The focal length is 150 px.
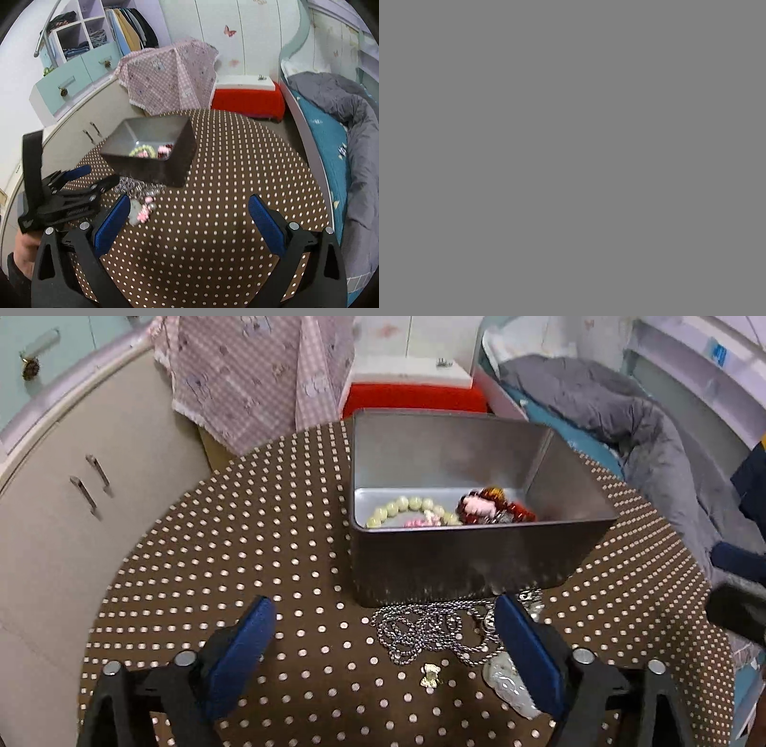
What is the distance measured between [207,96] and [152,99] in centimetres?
45.9

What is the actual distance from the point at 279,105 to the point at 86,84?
5.087ft

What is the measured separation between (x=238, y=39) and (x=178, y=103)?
946 millimetres

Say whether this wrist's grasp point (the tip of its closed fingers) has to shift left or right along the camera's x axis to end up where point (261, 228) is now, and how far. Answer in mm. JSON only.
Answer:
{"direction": "right", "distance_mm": 48}

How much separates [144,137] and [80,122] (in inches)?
25.56

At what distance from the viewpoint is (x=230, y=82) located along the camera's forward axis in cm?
119.2

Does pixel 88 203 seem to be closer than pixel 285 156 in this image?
Yes

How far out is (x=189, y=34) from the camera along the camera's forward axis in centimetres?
110.4

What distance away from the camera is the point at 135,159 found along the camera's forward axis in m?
0.192

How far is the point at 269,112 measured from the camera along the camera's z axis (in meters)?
1.182

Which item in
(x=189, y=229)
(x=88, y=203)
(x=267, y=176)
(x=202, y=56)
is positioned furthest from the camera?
(x=202, y=56)

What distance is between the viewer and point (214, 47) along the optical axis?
1.075 m

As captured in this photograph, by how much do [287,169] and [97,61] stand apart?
118.0 centimetres

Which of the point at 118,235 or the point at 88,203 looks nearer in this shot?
the point at 88,203

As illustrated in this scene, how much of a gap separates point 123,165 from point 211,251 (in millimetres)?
180

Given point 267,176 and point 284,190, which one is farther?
point 267,176

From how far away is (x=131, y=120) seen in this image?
10.51 inches

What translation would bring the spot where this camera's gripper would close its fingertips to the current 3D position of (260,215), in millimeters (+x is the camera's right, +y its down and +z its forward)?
(48, 6, -43)

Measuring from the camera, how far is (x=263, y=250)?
0.128 meters

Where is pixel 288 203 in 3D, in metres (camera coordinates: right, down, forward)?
(0.137, 0.067, 0.158)

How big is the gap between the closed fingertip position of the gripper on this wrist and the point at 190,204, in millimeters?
74

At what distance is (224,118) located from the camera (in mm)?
306

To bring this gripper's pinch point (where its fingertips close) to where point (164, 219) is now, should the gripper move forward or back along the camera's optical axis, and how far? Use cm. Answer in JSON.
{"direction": "forward", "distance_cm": 5.9}

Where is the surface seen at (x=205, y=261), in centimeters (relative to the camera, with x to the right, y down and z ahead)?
(2.0, 12.5, 13.8)

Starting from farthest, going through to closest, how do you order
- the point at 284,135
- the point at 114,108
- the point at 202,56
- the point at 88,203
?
the point at 284,135, the point at 202,56, the point at 114,108, the point at 88,203

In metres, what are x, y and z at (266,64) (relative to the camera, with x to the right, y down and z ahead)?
(0.791, -0.914, 1.116)

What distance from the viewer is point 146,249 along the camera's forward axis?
6.31 inches
